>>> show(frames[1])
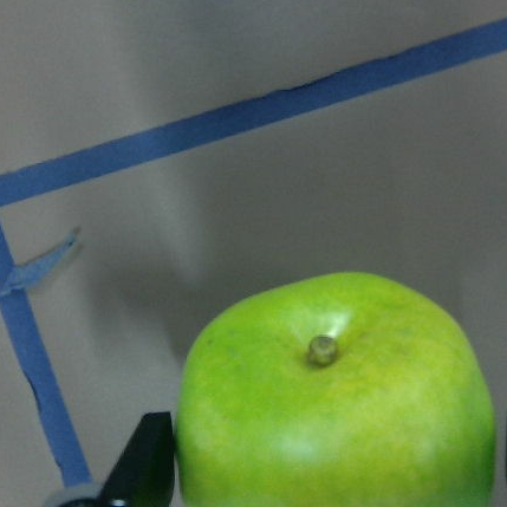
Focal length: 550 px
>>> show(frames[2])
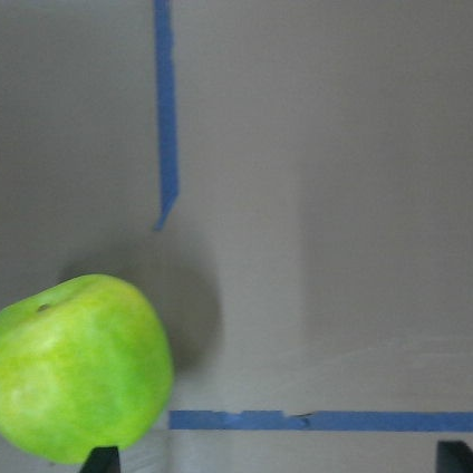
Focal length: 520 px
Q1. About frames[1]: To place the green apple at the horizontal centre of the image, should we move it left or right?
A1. left

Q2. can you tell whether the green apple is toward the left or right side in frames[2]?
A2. left

